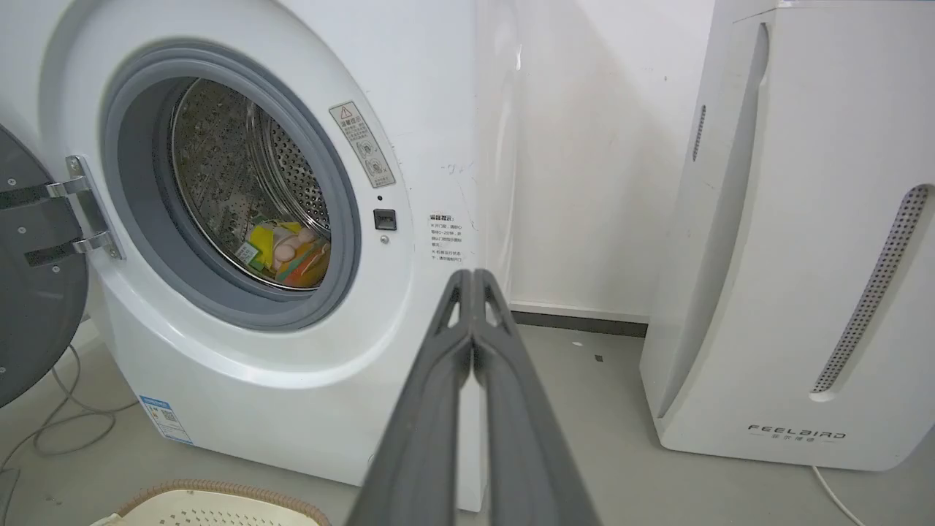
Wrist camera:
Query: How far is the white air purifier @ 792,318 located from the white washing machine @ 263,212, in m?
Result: Around 0.87 m
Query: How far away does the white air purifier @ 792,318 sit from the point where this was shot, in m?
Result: Around 0.46 m
